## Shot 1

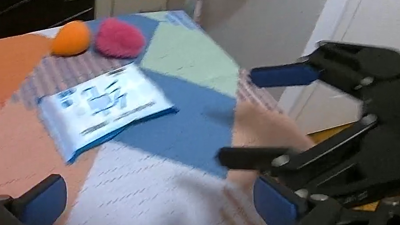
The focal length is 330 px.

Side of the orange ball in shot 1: left.
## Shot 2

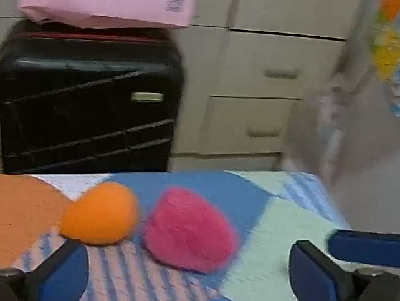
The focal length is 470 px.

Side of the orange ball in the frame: left.
